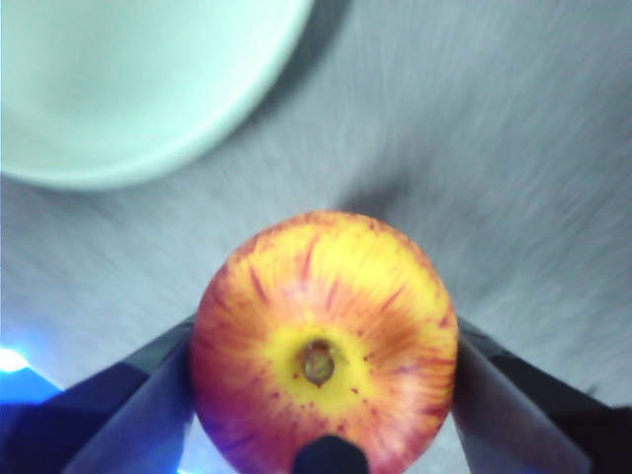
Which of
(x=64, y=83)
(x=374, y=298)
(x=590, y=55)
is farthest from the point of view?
(x=64, y=83)

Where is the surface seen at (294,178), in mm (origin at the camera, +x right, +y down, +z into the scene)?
(-12, -24, 184)

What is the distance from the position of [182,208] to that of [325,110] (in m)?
0.074

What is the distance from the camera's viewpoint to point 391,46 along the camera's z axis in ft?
0.571

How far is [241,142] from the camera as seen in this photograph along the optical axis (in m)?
0.186

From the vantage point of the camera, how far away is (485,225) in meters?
0.176

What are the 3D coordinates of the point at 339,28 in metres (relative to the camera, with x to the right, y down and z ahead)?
(0.006, -0.082, 0.176)

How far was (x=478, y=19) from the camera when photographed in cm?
16.9

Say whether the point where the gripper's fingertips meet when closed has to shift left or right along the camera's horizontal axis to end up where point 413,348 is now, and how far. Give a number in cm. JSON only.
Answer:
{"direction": "right", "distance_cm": 1.9}

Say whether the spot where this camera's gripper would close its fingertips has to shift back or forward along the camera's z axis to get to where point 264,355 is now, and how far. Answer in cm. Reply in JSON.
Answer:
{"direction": "back", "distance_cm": 3.8}

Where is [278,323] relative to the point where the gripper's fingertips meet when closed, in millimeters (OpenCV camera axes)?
(-9, -7, -39)

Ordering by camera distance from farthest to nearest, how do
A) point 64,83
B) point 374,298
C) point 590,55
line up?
1. point 64,83
2. point 590,55
3. point 374,298

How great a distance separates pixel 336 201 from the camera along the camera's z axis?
0.183m

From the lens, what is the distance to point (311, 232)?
0.100m

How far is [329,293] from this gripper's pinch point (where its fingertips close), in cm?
4.2

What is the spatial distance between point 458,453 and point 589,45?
6.57 inches

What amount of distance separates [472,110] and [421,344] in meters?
0.111

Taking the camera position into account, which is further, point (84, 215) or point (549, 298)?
point (84, 215)

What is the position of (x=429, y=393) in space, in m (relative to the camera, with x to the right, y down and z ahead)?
(0.023, 0.034, 0.096)

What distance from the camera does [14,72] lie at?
19.5cm

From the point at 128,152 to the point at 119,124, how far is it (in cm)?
1.4

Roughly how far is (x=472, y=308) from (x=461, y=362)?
74mm

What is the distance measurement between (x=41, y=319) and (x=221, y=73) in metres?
0.138

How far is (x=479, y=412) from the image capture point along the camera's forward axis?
0.337 feet

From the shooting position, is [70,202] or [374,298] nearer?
[374,298]

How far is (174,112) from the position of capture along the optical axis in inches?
7.19

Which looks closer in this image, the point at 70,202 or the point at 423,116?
the point at 423,116
